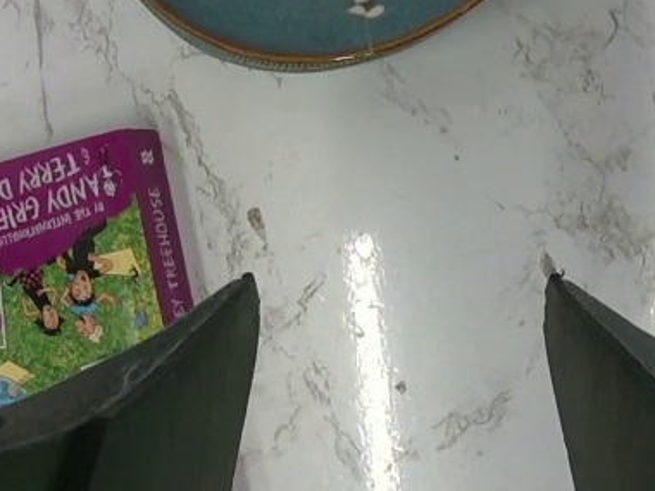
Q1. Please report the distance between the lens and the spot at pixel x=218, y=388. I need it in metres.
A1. 0.121 metres

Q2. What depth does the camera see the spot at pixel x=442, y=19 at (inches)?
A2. 8.7 inches

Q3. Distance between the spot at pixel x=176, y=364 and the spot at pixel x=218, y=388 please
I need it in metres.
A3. 0.021 metres

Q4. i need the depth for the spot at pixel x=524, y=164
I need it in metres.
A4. 0.256 metres

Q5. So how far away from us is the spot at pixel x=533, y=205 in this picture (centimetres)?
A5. 25.6 centimetres

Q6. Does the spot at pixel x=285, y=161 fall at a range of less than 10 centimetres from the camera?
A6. no

